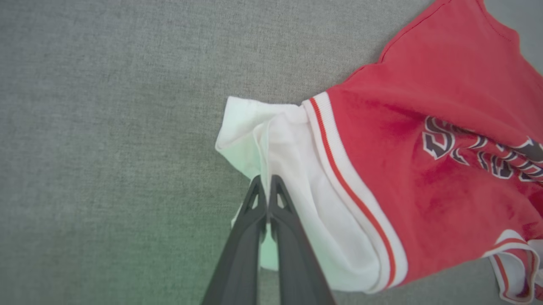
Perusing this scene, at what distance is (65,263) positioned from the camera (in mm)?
100

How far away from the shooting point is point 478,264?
0.168 meters

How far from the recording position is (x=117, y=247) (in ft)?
0.351

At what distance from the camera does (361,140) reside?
128mm

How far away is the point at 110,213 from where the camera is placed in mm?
107

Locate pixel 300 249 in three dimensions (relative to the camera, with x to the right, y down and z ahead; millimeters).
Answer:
(9, 27, 63)

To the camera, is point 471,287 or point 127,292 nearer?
point 127,292

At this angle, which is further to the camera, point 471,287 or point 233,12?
point 471,287

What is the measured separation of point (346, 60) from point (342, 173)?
9.4 centimetres

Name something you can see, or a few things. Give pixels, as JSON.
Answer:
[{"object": "white sleeve", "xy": [288, 144]}]

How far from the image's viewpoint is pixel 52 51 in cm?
10.9

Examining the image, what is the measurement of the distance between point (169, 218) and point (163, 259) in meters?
0.022

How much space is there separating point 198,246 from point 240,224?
2.34 inches

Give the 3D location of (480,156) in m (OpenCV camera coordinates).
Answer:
(0.169, -0.005, 0.162)

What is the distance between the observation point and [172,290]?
113 millimetres

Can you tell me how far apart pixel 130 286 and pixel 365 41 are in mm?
231

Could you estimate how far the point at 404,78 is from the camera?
0.494ft

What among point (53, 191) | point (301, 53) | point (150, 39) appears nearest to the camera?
point (53, 191)
